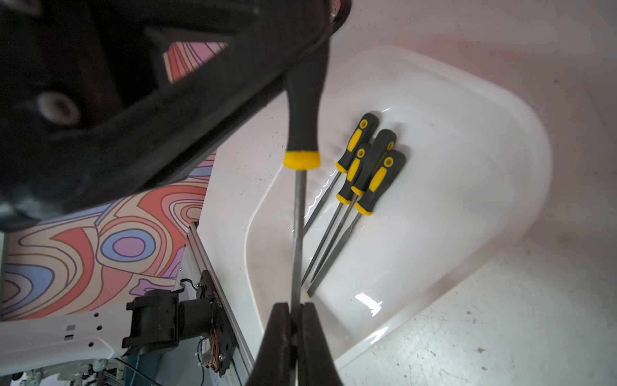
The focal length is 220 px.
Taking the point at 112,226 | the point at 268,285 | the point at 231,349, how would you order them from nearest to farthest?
the point at 268,285
the point at 231,349
the point at 112,226

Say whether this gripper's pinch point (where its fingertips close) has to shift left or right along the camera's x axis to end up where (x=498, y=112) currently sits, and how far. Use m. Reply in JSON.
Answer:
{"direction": "right", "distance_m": 0.097}

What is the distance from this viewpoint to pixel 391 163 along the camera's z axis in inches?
7.60

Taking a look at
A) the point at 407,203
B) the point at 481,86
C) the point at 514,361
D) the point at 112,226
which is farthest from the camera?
the point at 112,226

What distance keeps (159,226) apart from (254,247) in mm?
511

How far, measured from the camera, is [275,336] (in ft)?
0.237

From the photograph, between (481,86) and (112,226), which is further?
(112,226)

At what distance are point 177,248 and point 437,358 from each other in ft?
2.360

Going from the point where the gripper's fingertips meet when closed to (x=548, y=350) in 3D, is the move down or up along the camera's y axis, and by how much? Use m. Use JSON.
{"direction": "down", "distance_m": 0.032}

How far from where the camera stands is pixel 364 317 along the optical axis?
0.204m

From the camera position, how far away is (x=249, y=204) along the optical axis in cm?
41.7

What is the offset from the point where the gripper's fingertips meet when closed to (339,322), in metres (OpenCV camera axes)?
(0.043, 0.074, 0.127)

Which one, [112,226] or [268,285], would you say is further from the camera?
[112,226]

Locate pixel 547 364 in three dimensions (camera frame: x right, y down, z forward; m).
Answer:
(0.140, 0.090, 0.121)

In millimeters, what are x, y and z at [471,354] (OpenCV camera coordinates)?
(117, 102, 145)

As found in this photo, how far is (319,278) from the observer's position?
251mm

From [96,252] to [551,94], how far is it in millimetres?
845

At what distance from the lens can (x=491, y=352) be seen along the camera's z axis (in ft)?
0.453

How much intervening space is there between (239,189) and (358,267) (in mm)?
313

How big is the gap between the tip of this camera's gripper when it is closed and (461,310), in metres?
0.131

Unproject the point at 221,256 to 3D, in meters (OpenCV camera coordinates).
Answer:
(-0.169, 0.131, 0.476)

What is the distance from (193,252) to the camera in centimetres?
61.8

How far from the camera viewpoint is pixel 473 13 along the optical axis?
17.5 cm

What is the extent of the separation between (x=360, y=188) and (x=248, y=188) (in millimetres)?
270

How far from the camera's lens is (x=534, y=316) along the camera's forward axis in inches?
5.00

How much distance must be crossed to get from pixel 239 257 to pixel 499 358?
0.364 meters
